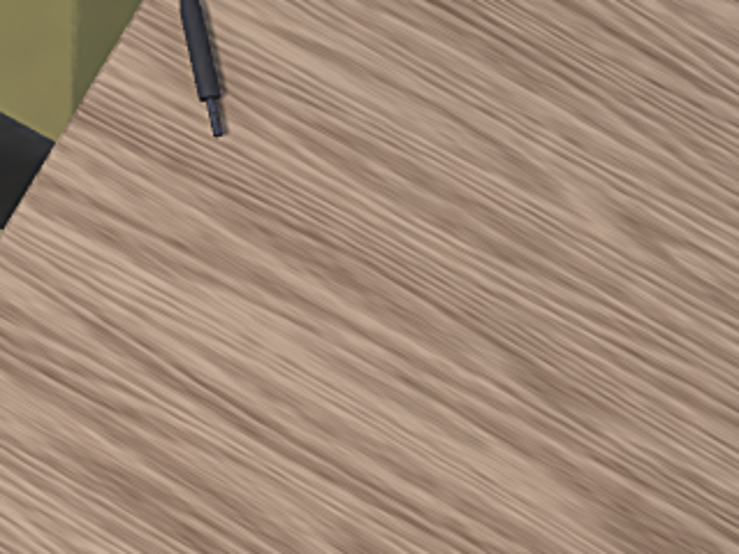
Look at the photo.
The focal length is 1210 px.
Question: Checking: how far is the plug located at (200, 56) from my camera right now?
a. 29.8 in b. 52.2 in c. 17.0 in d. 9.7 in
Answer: c

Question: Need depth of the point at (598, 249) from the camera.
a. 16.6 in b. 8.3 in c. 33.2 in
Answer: a

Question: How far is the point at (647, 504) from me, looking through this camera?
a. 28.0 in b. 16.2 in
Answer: b

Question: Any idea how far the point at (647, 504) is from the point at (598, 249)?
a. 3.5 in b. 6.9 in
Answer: a

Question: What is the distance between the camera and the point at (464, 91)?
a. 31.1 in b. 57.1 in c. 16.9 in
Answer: c

